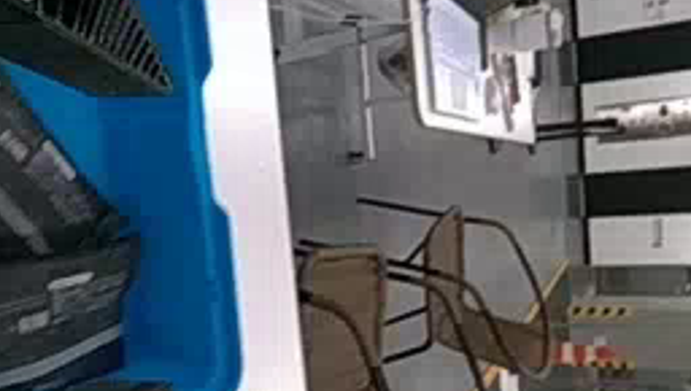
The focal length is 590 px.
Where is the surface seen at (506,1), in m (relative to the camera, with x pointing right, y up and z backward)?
(0.373, 0.450, -1.370)

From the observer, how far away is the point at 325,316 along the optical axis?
1.31 m

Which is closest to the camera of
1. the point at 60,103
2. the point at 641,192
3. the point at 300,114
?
the point at 60,103

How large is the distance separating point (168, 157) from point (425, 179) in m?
2.76

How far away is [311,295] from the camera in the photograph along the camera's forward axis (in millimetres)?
1067

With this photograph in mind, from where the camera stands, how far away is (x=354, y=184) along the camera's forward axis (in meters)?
2.36

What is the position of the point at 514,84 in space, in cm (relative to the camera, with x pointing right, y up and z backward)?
(50.7, 33.1, -175.9)

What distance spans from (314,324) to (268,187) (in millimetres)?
785

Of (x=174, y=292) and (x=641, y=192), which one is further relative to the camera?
(x=641, y=192)

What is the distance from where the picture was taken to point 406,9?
1.07 metres

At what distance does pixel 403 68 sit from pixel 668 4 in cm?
679.2

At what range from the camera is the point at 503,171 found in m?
4.68

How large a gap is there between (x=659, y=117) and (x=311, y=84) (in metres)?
6.29

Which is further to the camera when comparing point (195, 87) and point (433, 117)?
point (433, 117)

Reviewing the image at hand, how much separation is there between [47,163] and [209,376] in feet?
0.49

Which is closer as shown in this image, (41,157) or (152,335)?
(41,157)

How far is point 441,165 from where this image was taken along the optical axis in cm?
332.4

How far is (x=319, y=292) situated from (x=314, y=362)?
6.04 inches

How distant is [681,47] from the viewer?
6.85 m

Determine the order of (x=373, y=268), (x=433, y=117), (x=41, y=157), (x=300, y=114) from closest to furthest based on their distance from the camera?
(x=41, y=157) < (x=433, y=117) < (x=373, y=268) < (x=300, y=114)

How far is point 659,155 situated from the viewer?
7019 millimetres

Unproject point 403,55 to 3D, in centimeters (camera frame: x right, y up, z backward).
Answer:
(14.8, 35.3, -150.3)

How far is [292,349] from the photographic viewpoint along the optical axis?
1.818 feet
